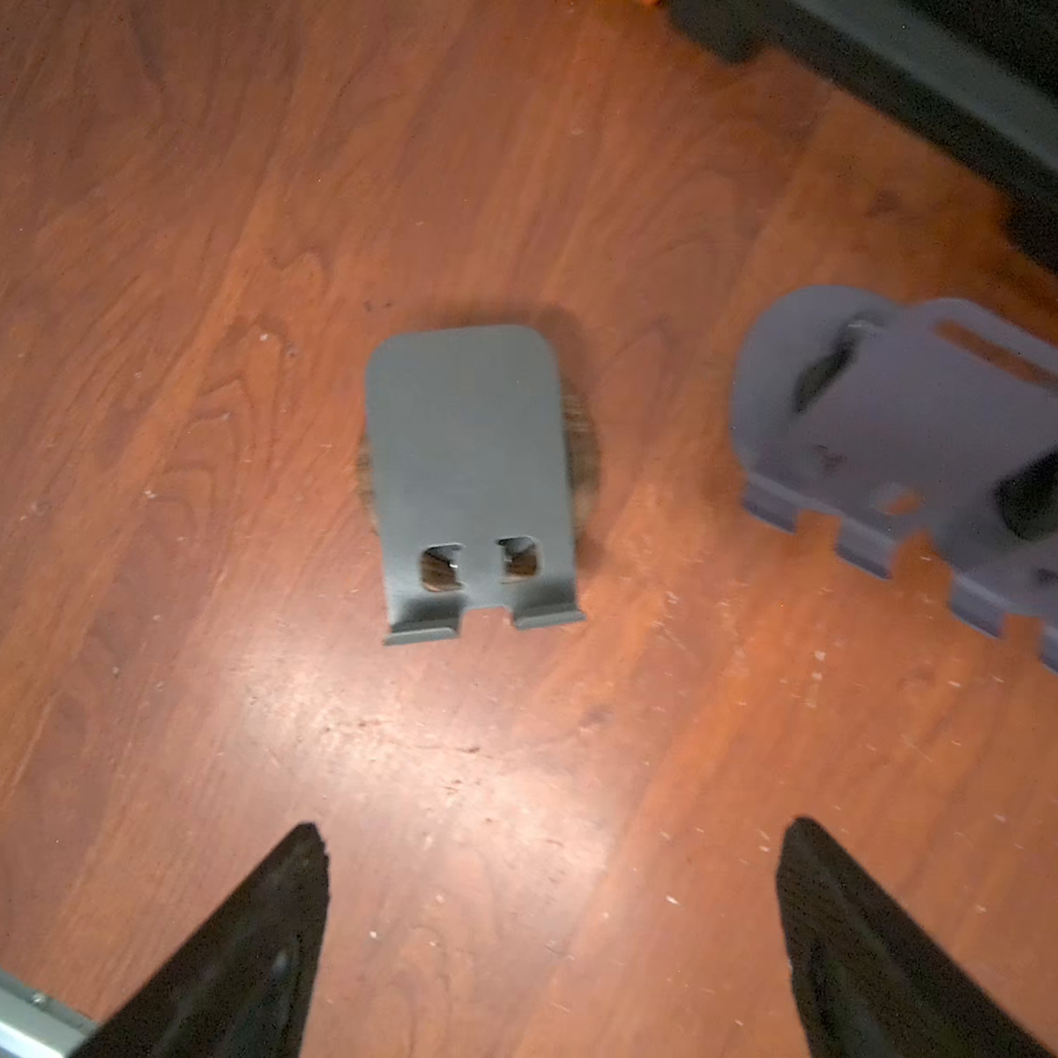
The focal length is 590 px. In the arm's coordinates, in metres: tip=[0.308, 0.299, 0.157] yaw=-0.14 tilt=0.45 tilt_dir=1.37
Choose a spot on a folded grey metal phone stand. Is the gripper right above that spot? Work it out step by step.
Folded grey metal phone stand: pixel (469, 459)
Going straight down, the gripper lands at: (551, 650)
Error right in the image ≈ -0.030 m
Error up in the image ≈ 0.069 m
Image right, in the arm's axes = (cos(yaw), sin(yaw)) = (cos(-0.14), sin(-0.14)) = (0.990, -0.140)
Image up, in the arm's axes = (-sin(yaw), cos(yaw)) = (0.140, 0.990)
Move = error right × image right + error up × image up = -0.030 × (0.990, -0.140) + 0.069 × (0.140, 0.990) = (-0.020, 0.073) m
New position = tip + move = (0.308, 0.299) + (-0.020, 0.073) = (0.288, 0.372) m
Length of the move = √((-0.020)² + 0.073²) = 0.076 m
Lined up (within 0.02 m)? 0.076 ≥ 0.02, so no
